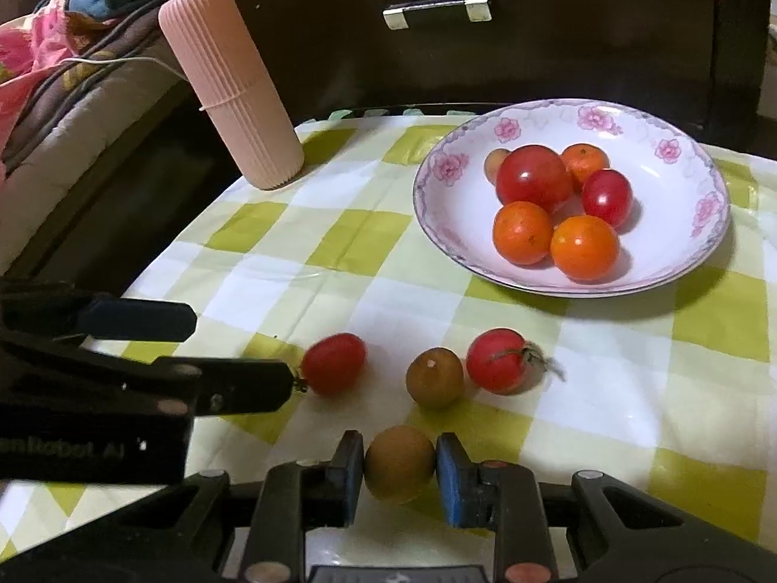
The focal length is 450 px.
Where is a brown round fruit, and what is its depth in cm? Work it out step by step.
Pixel: (435, 378)
Edges: (411, 397), (461, 362)
Size in pixels = sqrt((461 - 411)^2 + (397 - 362)^2) = 61 px
Actual size ≈ 2.7 cm
Distance = focal length * actual size / size in pixels = 450 * 2.7 / 61 = 19.9 cm
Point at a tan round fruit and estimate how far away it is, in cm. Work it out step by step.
Pixel: (399, 464)
Edges: (399, 425), (399, 498)
Size in pixels = 498 - 425 = 73 px
Actual size ≈ 2.3 cm
Distance = focal length * actual size / size in pixels = 450 * 2.3 / 73 = 14.2 cm
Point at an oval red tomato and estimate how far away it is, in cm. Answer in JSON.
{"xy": [334, 361], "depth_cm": 20.6}
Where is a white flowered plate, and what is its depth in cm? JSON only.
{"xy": [691, 260], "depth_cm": 16.5}
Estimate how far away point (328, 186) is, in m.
0.33
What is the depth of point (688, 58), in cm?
23.8
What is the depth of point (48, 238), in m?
0.30
